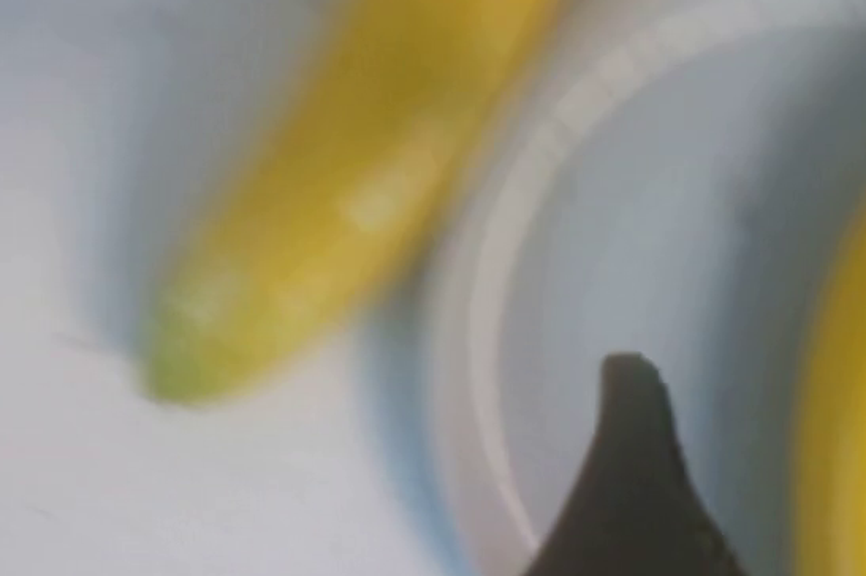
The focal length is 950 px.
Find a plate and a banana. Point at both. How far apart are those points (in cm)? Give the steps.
Plate: pixel (725, 92), depth ≈ 22.9 cm
Banana: pixel (339, 200), depth ≈ 19.6 cm
Gap in the image plane ≈ 9.1 cm
Depth gap = 22.9 − 19.6 = 3.3 cm
Total distance = √(gap in the image plane² + depth gap²) = √(9.1² + 3.3²) = 9.7 cm
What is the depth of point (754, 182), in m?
0.233
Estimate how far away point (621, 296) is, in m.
0.235
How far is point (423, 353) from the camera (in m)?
0.230
